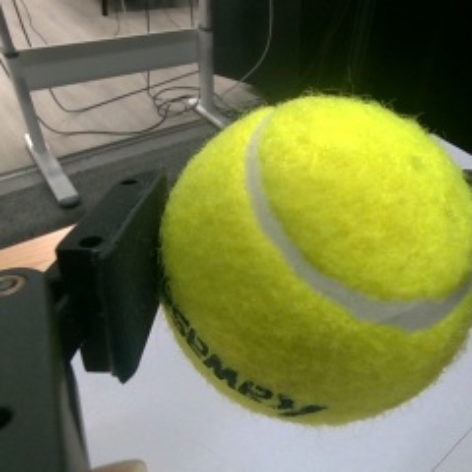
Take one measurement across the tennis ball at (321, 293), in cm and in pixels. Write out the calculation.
True size ≈ 6.4 cm
Endpoints: (321, 97), (321, 423)
Size in the image = 423 - 97 = 326 px
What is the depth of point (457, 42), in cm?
129.8
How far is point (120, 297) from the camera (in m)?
0.081
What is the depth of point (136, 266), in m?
0.089
